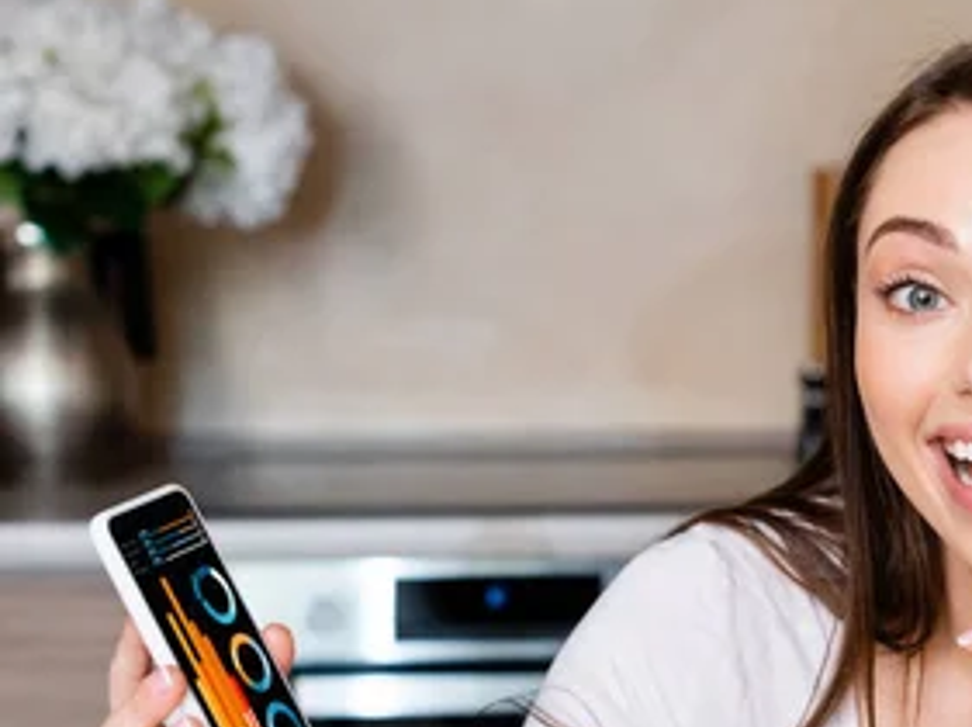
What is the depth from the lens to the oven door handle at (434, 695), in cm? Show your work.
Edges: (298, 699), (539, 688)
Actual size across the view ≈ 21.9 cm
Size in the image = √((539 - 298)² + (699 - 688)²) = 241 px
Focal length ≈ 2470 px
Depth = focal length · actual size / size in the image = 2470 · 21.9 / 241 = 224.5 cm
